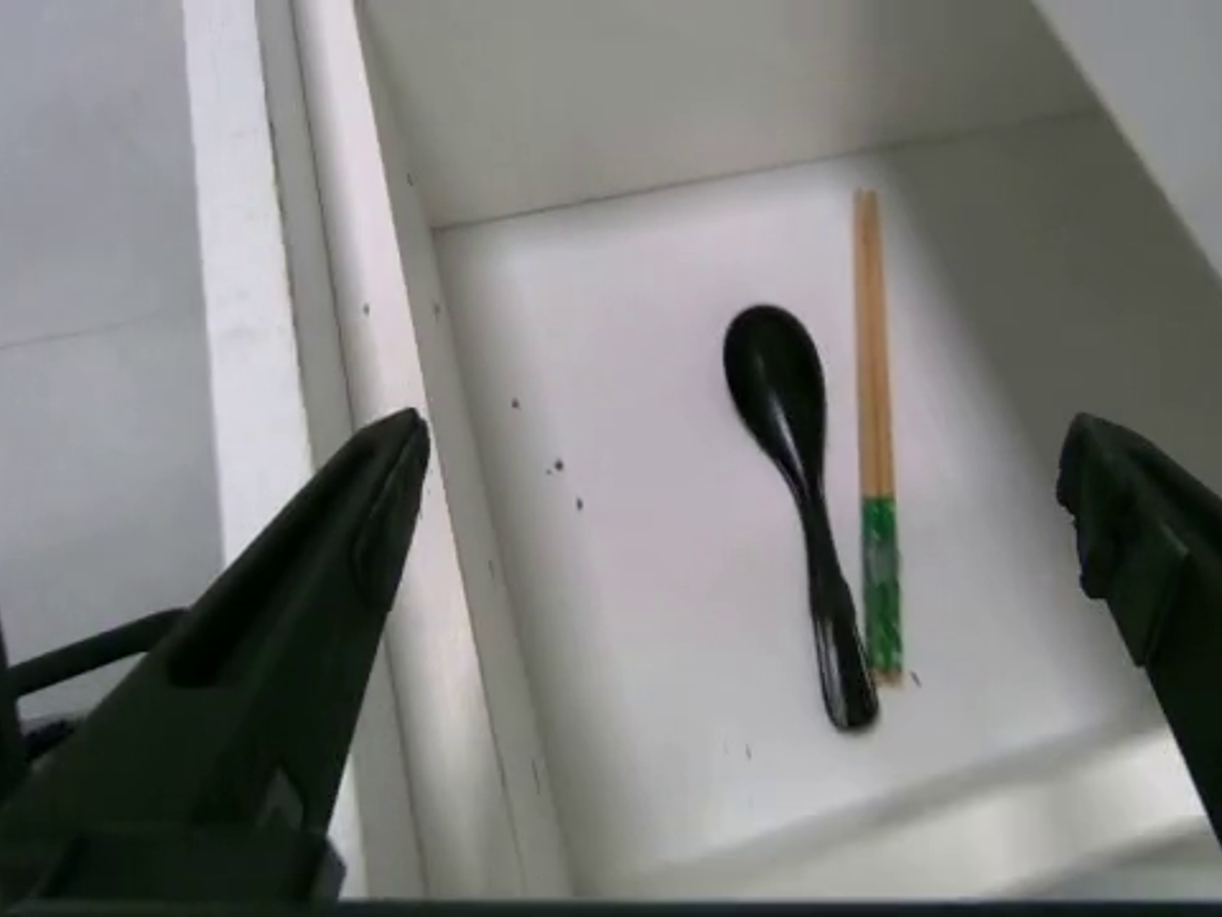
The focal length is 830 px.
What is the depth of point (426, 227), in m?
0.362
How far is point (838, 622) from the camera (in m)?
0.304
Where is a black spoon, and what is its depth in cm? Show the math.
Location: (777, 383)
Edge pixels: (757, 305), (863, 730)
Size in the image = √((863 − 757)² + (730 − 305)²) = 438 px
Physical size ≈ 16.8 cm
Depth = focal length × physical size ÷ size in the image = 830 × 16.8 ÷ 438 = 31.8 cm
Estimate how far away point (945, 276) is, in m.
0.371
